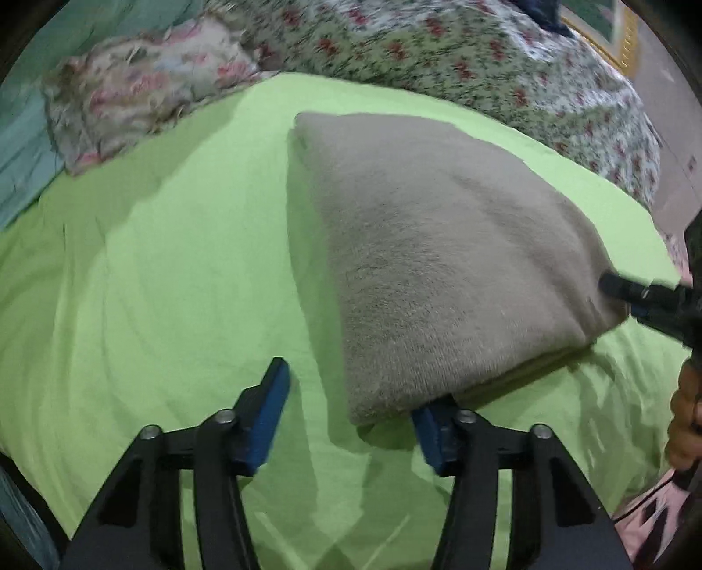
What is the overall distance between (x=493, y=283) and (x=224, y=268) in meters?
0.162

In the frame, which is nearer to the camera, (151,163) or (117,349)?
(117,349)

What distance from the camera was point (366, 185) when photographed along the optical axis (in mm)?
154

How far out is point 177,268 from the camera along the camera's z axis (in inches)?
6.55

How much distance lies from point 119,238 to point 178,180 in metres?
0.093

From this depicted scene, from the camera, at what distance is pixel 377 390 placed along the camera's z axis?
0.312ft

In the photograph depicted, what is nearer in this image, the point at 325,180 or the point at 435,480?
the point at 435,480

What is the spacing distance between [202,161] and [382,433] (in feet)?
1.036

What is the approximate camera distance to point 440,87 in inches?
16.98

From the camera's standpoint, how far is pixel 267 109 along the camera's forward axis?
1.117 feet

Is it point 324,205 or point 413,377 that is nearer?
point 413,377

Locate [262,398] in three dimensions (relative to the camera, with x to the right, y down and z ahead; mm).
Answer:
(-29, 37, 88)

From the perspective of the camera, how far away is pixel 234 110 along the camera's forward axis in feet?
1.118

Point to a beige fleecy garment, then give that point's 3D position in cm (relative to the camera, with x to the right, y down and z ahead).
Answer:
(430, 263), at (3.7, -1.4, 11.4)

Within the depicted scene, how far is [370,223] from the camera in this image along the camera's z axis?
0.137 m

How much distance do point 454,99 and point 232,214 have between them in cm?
55.4

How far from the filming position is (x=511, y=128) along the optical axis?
456mm

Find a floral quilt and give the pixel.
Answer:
(461, 57)

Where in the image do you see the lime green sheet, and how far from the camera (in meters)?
(154, 272), 0.161 meters

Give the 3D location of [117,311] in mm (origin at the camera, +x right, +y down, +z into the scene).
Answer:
(-155, 12, 137)
